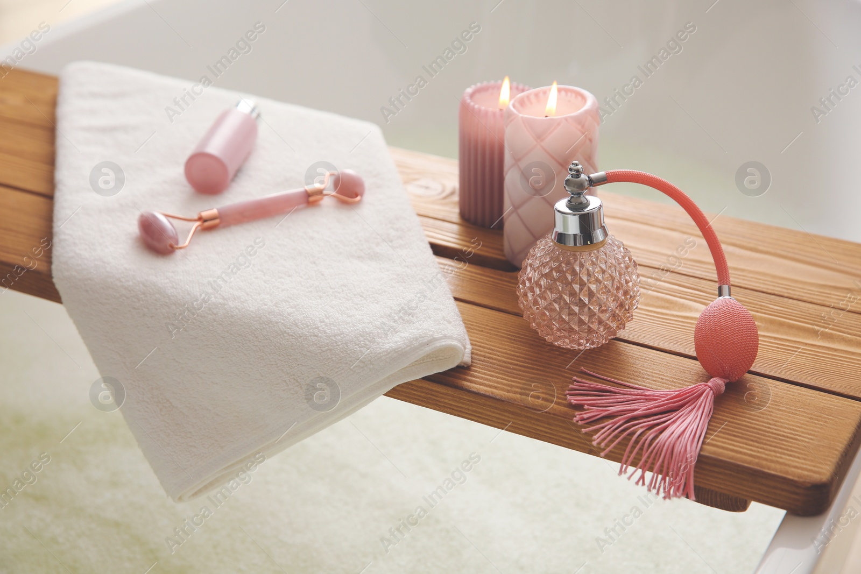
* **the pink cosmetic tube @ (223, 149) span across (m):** 0.035
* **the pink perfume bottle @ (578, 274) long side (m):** 0.103
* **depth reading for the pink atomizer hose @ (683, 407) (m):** 0.635
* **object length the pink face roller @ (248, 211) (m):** 0.157
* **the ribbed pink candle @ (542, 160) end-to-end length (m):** 0.116
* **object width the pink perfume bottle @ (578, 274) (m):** 0.068
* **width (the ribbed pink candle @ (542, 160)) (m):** 0.058
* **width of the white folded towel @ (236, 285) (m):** 0.240
